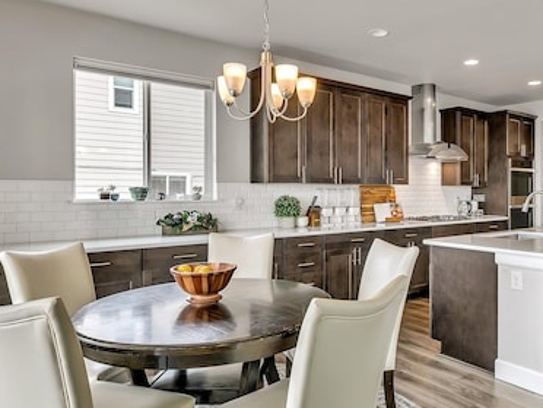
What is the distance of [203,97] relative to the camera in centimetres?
439

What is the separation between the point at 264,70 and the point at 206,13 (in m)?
1.45

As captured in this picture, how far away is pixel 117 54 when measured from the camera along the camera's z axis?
391cm

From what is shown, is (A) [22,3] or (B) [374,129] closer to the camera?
(A) [22,3]

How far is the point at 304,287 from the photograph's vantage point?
243cm

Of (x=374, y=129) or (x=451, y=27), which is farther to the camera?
(x=374, y=129)

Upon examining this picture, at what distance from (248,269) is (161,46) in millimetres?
2196

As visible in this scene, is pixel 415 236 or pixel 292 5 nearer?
pixel 292 5

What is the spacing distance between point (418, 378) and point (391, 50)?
3046mm

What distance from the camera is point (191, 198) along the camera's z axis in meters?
4.33

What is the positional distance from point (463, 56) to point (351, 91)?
48.1 inches

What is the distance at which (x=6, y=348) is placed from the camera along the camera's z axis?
1436 millimetres

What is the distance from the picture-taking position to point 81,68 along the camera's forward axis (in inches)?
150

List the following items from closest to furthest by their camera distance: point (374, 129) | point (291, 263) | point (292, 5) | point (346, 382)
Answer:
point (346, 382) < point (292, 5) < point (291, 263) < point (374, 129)

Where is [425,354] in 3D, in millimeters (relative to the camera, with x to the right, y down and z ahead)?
(1194, 1160, 3416)

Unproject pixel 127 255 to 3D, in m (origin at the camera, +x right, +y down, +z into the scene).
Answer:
(-0.98, 0.35, 3.40)

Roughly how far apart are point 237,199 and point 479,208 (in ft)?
13.3

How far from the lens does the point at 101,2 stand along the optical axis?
3537 mm

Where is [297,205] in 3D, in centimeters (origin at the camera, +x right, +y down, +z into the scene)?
(28, 1, 474)

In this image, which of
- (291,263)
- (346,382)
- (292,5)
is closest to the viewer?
(346,382)

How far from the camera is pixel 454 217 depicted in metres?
6.12

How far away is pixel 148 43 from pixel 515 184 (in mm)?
5296

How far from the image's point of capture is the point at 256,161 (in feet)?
14.7
